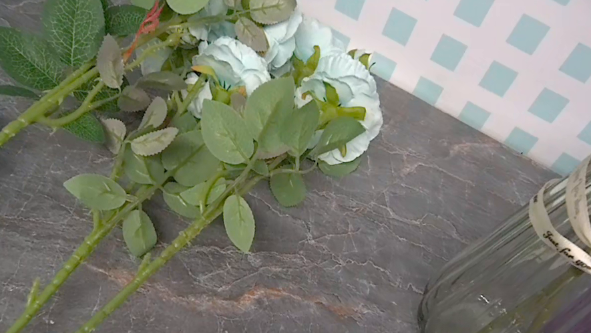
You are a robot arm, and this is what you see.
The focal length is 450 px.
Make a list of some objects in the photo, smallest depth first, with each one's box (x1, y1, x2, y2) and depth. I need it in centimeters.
1. white artificial rose: [188, 37, 270, 118], 32.9 cm
2. white artificial rose: [300, 52, 383, 164], 34.4 cm
3. white artificial rose: [294, 15, 343, 62], 38.4 cm

